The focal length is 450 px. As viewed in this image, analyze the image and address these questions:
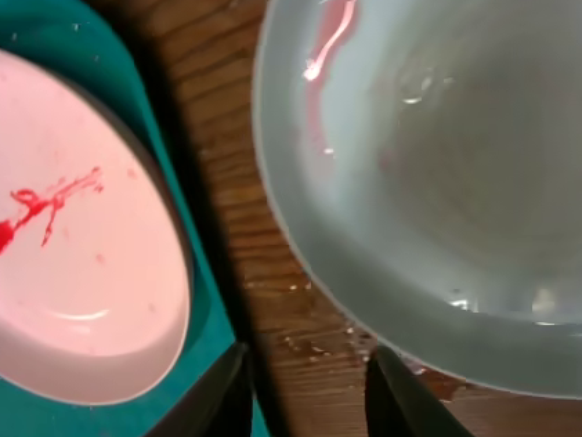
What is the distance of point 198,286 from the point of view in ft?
0.699

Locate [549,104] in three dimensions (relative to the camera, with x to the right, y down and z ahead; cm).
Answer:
(8.2, -3.6, 13.7)

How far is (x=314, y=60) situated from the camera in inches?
5.86

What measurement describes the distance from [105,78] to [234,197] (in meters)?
0.070

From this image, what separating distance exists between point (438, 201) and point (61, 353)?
22.9cm

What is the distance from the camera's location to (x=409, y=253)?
0.558 feet

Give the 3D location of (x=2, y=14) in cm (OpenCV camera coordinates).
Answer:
(-11.6, -8.2, 18.0)

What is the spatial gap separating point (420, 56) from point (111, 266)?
0.173 meters

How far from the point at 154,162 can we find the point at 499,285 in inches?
5.70

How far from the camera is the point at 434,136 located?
152 mm

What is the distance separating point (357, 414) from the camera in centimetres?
22.1

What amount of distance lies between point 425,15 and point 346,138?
47 millimetres

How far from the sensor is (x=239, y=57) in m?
0.164

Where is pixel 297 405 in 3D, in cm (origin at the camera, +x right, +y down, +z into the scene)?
(0.4, 9.5, 23.2)

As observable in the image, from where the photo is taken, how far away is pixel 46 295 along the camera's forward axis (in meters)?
0.250

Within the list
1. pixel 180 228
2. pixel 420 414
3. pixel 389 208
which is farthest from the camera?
pixel 180 228

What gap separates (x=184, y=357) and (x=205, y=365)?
0.012 m

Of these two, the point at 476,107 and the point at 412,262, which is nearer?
the point at 476,107

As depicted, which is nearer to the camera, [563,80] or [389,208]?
[563,80]

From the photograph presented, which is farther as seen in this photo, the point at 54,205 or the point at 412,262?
the point at 54,205

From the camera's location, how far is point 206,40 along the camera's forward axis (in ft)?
0.541

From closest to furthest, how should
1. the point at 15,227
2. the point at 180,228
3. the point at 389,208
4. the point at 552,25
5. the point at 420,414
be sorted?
the point at 420,414, the point at 552,25, the point at 389,208, the point at 180,228, the point at 15,227

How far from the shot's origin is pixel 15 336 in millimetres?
270
